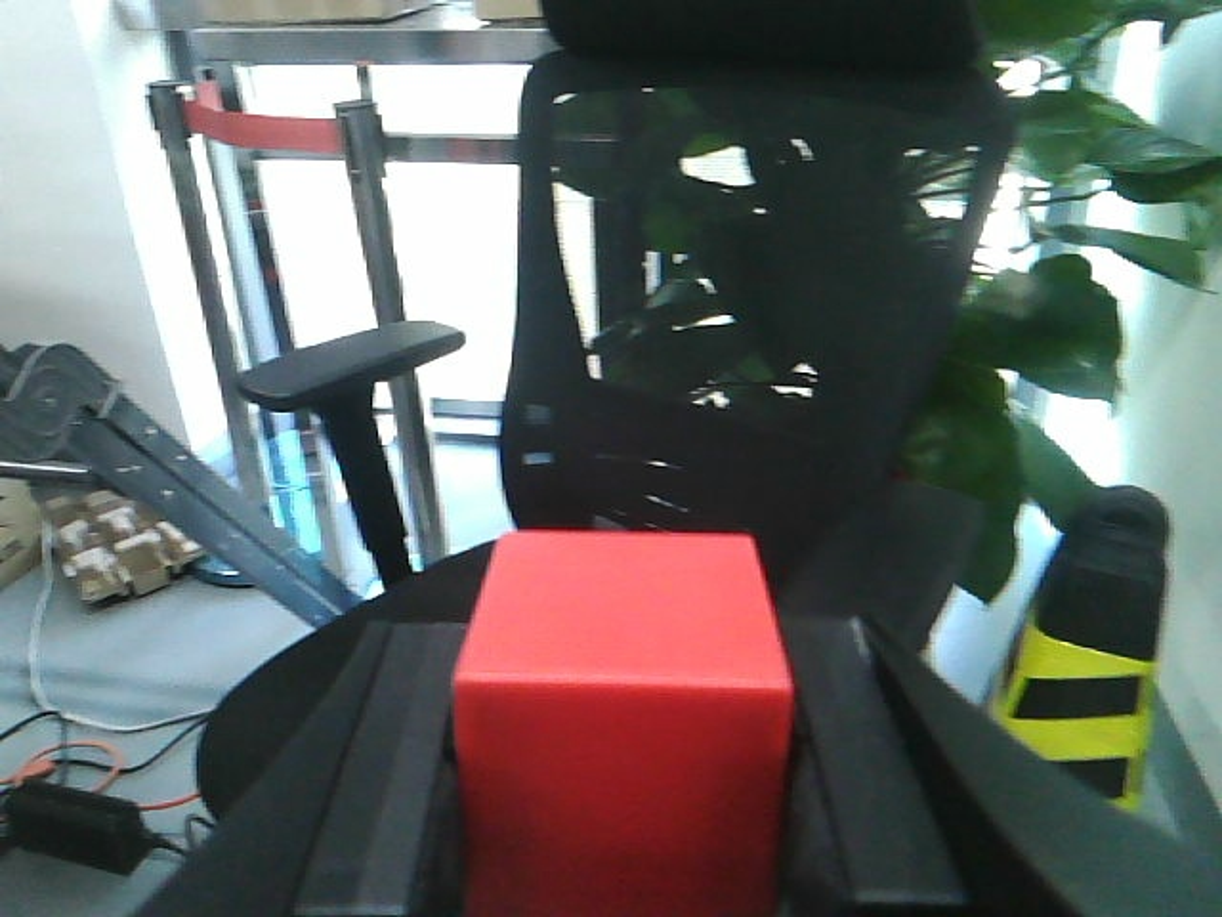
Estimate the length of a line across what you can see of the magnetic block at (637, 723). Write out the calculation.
Actual size: about 3.0 cm
Opposite edges: (453, 723), (793, 723)
Size in the image = 793 - 453 = 340 px
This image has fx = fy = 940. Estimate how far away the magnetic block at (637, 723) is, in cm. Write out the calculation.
Distance = focal length * actual size / size in the image = 940 * 3.0 / 340 = 8.3 cm
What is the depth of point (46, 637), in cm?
166.5
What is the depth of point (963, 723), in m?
0.082
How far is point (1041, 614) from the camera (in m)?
0.854
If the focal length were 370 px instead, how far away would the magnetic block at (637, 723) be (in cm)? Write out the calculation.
Distance = focal length * actual size / size in the image = 370 * 3.0 / 340 = 3.3 cm
